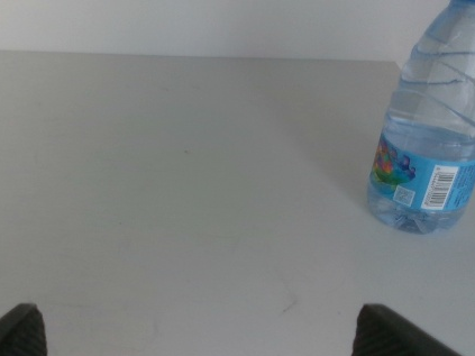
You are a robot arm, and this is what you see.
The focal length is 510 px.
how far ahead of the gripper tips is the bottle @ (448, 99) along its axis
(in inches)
About 7.7in, forward only.
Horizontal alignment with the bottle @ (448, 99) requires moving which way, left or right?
That's right.
